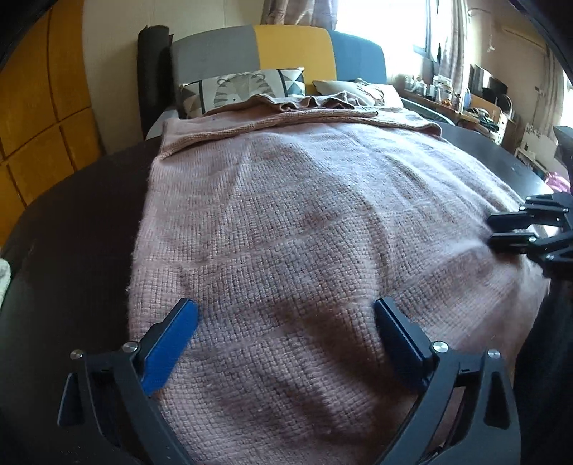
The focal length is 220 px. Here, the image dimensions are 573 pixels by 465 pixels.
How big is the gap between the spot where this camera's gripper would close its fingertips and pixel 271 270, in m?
0.022

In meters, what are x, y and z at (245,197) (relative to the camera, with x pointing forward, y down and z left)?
(0.174, -0.035, 0.030)

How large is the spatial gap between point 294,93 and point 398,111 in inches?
20.80

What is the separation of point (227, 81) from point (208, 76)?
127mm

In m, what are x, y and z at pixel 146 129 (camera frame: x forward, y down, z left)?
(0.822, -0.545, 0.660)

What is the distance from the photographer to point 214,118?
0.334 m

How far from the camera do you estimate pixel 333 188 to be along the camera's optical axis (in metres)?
0.170

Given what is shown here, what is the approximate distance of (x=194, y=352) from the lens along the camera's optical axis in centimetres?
9.2

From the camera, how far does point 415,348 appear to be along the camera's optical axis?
0.215 feet

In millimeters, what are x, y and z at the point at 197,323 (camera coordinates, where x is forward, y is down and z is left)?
(103, 42, 44)

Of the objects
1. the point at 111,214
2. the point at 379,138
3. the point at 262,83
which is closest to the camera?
the point at 111,214

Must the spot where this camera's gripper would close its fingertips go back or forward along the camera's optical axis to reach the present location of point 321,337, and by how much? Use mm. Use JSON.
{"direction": "back", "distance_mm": 36}

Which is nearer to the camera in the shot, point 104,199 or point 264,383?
point 264,383

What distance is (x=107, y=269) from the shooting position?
143mm

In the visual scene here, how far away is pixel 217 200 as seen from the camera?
17.7 centimetres

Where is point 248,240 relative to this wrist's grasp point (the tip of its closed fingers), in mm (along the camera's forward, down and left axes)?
(11, -35, 22)

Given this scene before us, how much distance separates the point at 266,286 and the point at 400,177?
165 mm

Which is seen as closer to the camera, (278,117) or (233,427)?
(233,427)

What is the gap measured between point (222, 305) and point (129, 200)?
194 millimetres

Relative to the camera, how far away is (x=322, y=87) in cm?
82.3

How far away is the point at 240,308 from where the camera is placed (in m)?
0.108

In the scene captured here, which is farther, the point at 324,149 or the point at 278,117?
the point at 278,117

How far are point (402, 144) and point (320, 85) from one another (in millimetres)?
813

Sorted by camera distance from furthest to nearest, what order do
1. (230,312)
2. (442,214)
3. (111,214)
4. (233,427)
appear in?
(111,214) > (442,214) > (230,312) > (233,427)

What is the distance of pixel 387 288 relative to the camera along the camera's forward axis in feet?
0.361

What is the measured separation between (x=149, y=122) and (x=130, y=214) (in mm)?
931

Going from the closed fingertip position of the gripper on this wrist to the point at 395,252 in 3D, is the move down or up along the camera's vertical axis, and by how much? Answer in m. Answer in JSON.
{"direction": "up", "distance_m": 0.028}
